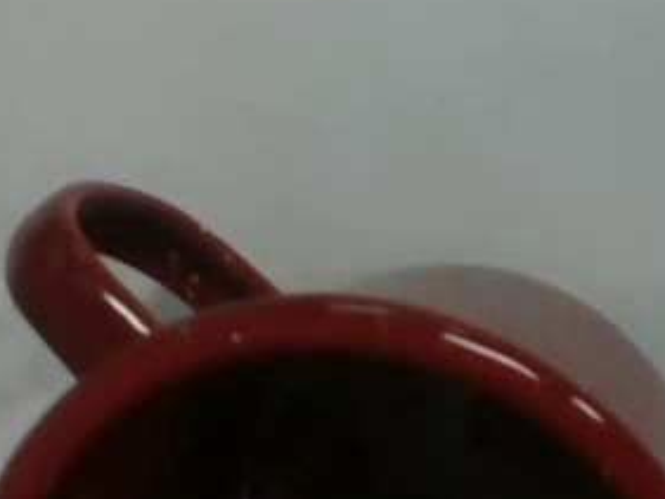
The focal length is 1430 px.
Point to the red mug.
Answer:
(117, 424)

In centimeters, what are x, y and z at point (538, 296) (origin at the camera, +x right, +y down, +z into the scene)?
(3.4, 0.8, 23.6)

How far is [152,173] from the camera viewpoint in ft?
0.841

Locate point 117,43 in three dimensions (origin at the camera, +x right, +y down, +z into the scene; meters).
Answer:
(-0.037, -0.036, 0.255)

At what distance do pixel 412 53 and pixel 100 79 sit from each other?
0.184 feet

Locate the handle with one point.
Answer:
(88,270)

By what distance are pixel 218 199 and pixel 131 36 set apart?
0.032 metres

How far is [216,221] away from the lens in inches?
10.03

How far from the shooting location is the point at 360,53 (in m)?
0.244

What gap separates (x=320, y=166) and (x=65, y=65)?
49mm

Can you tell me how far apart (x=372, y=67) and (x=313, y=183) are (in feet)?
0.074

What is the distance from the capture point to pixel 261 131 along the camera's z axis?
0.250 metres

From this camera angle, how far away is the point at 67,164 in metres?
0.260

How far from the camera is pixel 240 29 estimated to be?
9.81 inches

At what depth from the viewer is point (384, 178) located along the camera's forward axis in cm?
24.6

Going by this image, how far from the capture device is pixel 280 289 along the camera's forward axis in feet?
0.835
